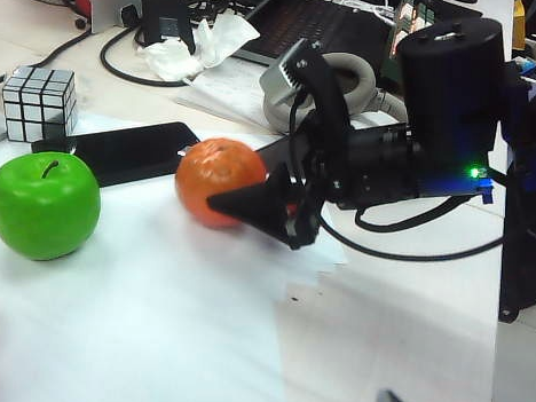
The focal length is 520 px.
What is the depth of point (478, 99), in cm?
31.6
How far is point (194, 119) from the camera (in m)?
0.620
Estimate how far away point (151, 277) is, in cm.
40.7
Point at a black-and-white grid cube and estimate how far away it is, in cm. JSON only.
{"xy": [39, 103], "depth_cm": 50.8}
